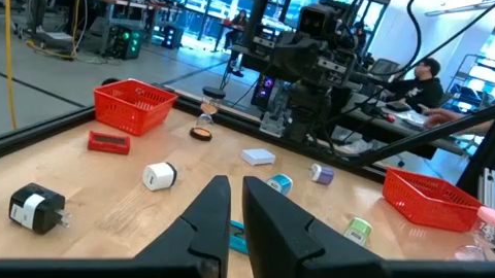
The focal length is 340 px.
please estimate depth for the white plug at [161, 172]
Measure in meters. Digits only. 0.435
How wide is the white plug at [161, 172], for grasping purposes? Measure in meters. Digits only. 0.043
